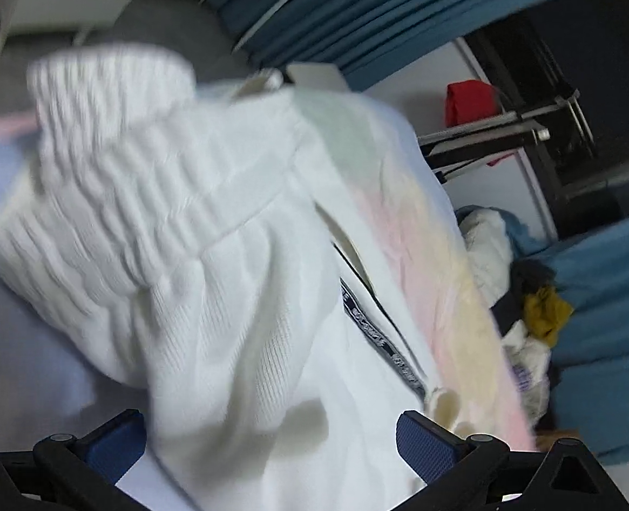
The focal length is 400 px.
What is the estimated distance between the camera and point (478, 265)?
1257 millimetres

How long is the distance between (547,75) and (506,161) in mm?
484

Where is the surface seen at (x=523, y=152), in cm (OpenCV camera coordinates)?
(91.7, -47.5, 156.3)

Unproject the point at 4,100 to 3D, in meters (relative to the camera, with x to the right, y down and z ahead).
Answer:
(-0.788, -0.457, 0.779)

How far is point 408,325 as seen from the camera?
370 mm

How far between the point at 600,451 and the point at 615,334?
0.762 metres

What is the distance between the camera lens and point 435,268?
22.43 inches

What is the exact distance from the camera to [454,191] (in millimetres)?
1720

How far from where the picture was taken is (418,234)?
1.814ft

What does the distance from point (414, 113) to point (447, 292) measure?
1.344 meters

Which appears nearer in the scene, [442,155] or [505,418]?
[505,418]

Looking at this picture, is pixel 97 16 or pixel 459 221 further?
pixel 459 221

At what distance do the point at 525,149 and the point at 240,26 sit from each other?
142.2 cm

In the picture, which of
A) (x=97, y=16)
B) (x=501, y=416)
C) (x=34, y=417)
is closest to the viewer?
(x=34, y=417)

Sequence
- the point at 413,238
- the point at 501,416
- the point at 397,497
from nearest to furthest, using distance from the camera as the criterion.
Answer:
the point at 397,497
the point at 413,238
the point at 501,416

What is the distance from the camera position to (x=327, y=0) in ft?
5.198

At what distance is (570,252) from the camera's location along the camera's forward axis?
145.0 centimetres

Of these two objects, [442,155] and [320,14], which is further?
[320,14]

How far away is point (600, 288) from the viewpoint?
146.2 centimetres

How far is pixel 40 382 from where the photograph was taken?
0.127 m

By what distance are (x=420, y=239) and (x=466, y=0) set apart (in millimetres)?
1431

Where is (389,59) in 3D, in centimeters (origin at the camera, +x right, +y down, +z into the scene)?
(34.3, -86.7, 160.9)

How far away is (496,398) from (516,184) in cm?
122.1
